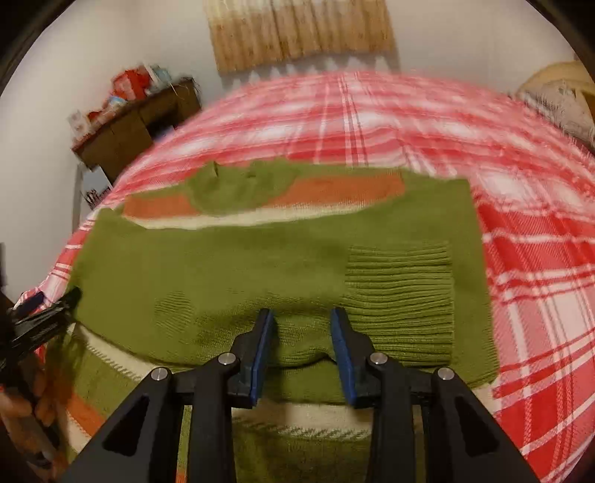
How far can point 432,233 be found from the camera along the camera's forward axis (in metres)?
0.131

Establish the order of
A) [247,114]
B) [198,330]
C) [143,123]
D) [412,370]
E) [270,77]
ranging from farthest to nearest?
[270,77]
[143,123]
[247,114]
[198,330]
[412,370]

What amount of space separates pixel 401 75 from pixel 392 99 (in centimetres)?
67.5

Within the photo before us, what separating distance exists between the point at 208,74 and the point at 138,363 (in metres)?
2.334

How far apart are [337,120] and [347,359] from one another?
36.8 cm

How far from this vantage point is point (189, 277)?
0.145 meters

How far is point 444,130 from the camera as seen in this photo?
273 mm

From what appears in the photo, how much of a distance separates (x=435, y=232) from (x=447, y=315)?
61mm

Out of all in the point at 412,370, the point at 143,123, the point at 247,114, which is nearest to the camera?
the point at 412,370

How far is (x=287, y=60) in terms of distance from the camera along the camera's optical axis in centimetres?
133.9

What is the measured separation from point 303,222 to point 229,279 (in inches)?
2.60

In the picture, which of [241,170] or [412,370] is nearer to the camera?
[412,370]

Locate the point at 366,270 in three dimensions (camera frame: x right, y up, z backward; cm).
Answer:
(3.8, -0.8, -12.5)

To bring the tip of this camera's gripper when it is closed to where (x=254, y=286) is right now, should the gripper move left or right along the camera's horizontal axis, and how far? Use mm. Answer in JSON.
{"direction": "left", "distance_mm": 28}

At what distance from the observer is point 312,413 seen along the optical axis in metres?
0.089

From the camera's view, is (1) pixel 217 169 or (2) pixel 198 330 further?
(1) pixel 217 169

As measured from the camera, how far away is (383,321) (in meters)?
0.106

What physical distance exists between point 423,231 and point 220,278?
0.446ft

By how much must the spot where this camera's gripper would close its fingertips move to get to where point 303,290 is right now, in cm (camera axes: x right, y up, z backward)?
(0.1, 1.7, 0.4)

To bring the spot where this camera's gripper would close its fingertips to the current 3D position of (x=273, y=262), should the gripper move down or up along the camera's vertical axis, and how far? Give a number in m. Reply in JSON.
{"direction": "up", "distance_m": 0.032}

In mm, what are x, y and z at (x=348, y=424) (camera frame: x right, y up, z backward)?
(23, -79, -83)

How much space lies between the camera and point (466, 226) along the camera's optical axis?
12.6 centimetres

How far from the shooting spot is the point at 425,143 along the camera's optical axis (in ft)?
0.796

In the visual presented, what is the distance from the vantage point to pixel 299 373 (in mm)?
103

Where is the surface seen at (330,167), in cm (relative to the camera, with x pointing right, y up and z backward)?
(3.1, 8.9, -21.8)

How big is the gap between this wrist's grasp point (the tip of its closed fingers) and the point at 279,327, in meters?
0.016
